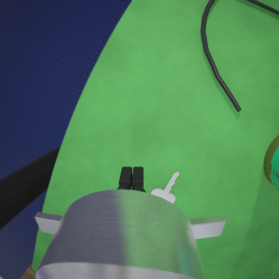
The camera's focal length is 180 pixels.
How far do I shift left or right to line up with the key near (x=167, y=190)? That's 0.034 m to the right.
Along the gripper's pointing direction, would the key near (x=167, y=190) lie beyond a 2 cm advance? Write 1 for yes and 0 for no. 0
